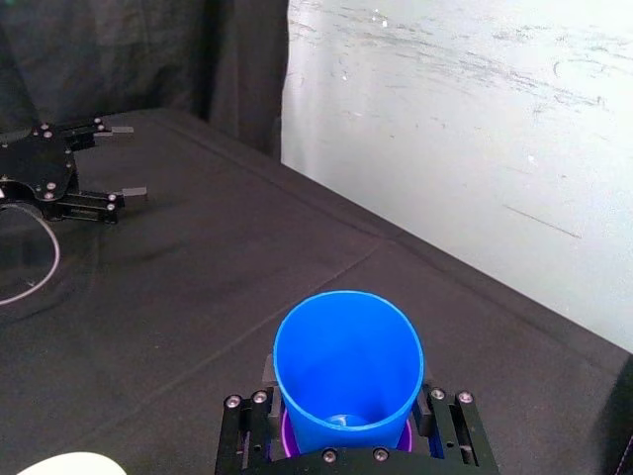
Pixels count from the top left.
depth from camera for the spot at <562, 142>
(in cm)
Around 54.9 centimetres
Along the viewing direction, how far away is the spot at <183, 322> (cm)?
Around 34.3 centimetres
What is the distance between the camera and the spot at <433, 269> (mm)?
Around 423 millimetres
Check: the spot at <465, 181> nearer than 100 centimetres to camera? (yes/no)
Yes
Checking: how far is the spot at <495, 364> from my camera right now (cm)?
Around 32.8 centimetres
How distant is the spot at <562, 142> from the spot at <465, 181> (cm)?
Around 16.4 centimetres
